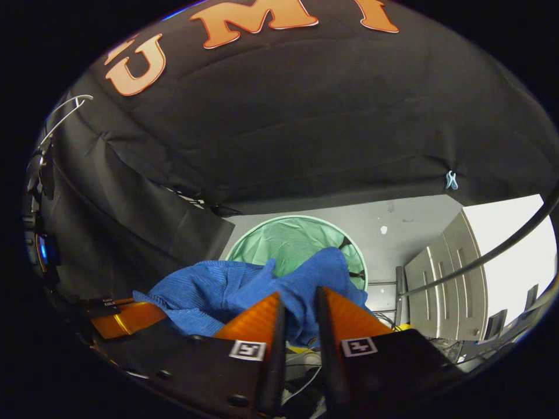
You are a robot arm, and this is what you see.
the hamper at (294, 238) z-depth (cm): 63.2
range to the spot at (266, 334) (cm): 7.8
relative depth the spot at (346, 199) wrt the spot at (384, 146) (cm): 35.5
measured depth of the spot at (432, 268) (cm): 42.1
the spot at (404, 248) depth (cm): 83.4
